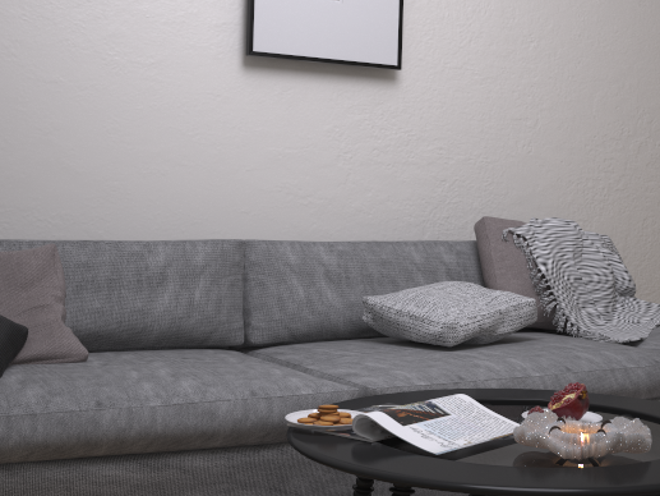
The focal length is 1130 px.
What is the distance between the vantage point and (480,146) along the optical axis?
426 cm

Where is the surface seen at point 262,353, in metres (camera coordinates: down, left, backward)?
(0.31, 0.20, -3.47)

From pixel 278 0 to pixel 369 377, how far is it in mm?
1482

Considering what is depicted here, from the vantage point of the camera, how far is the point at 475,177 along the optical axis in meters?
4.25

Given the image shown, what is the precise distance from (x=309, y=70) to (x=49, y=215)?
99cm

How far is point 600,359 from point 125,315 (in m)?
1.35

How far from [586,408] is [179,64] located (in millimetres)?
1991

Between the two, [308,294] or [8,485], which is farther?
[308,294]

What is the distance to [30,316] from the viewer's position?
3061mm

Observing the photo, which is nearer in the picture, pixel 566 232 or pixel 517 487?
pixel 517 487

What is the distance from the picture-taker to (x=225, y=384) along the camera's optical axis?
2733mm

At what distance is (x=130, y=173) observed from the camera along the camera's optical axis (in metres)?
3.69

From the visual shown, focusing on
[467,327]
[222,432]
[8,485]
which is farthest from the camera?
[467,327]

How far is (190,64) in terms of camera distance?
3756 millimetres

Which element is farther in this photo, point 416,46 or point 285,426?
point 416,46

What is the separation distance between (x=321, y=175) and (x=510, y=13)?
1016mm

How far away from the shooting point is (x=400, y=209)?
4119 millimetres

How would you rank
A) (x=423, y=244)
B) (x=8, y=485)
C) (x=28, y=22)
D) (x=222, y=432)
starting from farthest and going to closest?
(x=423, y=244) > (x=28, y=22) > (x=222, y=432) > (x=8, y=485)

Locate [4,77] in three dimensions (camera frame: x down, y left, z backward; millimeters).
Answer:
(-513, 965, -3516)

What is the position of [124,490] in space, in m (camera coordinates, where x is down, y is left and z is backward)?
(0.52, 0.44, -2.55)

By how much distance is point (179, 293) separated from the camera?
133 inches

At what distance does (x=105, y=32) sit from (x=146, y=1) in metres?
0.17

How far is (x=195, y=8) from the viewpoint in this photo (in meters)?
3.75
